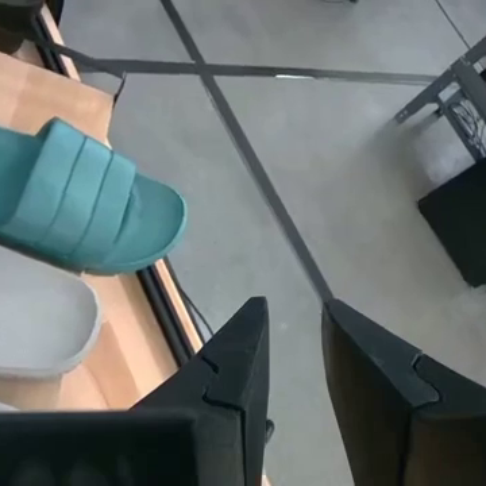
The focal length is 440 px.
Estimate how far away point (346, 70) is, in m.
2.865
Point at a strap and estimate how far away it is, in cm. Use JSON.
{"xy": [66, 220], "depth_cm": 31.6}
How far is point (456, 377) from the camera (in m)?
0.066
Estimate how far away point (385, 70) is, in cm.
316.8
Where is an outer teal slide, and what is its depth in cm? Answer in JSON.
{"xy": [42, 191], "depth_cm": 30.8}
